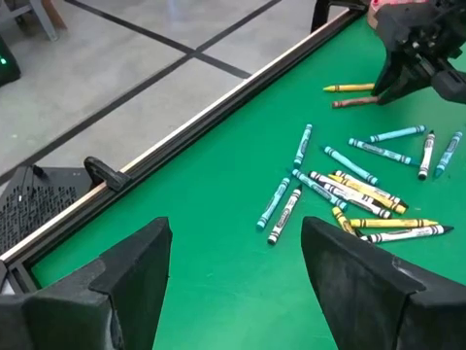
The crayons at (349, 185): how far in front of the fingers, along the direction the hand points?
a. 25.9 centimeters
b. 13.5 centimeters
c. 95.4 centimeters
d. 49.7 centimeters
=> a. 25.9 centimeters
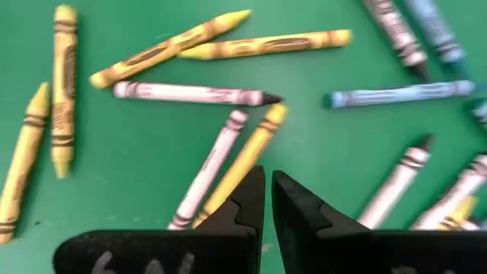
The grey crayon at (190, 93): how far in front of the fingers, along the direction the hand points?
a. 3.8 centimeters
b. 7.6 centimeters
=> a. 3.8 centimeters
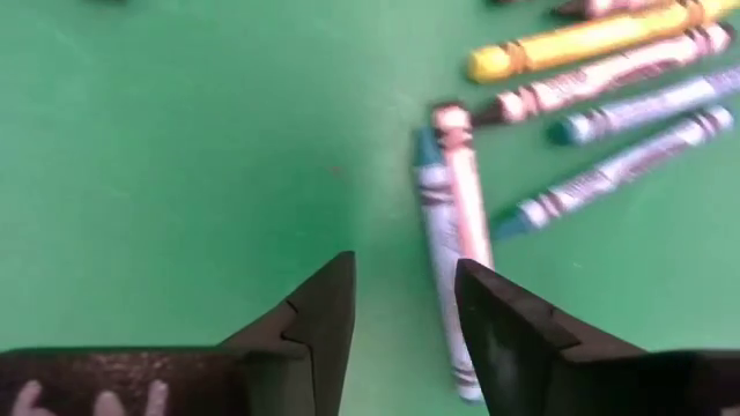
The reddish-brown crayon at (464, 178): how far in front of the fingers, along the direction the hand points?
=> 1.0 centimeters
